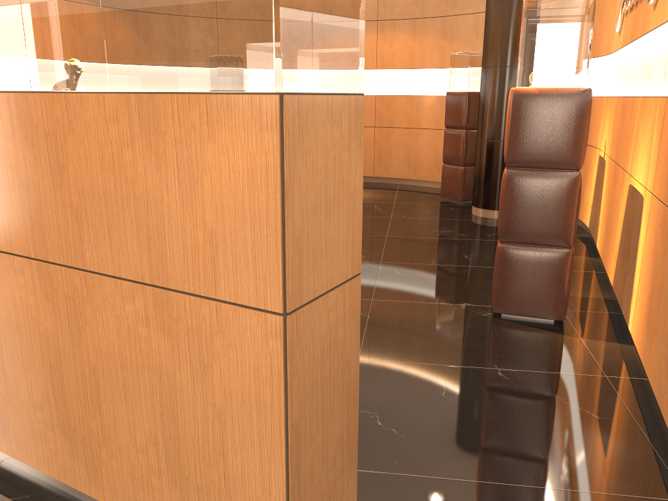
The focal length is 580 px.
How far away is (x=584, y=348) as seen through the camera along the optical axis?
11.3 feet

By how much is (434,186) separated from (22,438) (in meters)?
8.01

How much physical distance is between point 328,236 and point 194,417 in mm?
644

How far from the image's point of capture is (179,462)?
5.61 feet

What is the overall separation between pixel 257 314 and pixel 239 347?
120 millimetres

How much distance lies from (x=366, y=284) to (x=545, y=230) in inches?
58.0

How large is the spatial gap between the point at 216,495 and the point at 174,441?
0.20m

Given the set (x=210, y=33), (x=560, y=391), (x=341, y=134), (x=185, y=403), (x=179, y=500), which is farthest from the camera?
(x=560, y=391)

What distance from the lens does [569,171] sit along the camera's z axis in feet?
11.6

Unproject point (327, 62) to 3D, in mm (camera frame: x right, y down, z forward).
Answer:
(-17, -456, 1407)

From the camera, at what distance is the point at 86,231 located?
1.68m

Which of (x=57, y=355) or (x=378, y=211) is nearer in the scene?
(x=57, y=355)

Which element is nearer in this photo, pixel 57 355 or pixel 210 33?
pixel 210 33

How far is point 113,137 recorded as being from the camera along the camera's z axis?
1542 mm

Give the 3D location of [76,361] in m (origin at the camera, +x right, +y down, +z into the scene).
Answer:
(-0.82, 0.35, 1.85)

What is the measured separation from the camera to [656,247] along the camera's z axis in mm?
2942

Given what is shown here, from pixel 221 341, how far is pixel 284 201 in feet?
1.43

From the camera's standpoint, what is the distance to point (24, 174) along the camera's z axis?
177 centimetres

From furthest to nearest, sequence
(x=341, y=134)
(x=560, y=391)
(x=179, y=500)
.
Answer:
(x=560, y=391), (x=179, y=500), (x=341, y=134)

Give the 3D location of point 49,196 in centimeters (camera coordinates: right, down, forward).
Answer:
(-85, -16, 173)

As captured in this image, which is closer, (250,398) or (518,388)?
(250,398)

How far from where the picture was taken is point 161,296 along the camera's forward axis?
1.59 m

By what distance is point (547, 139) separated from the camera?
11.5 ft
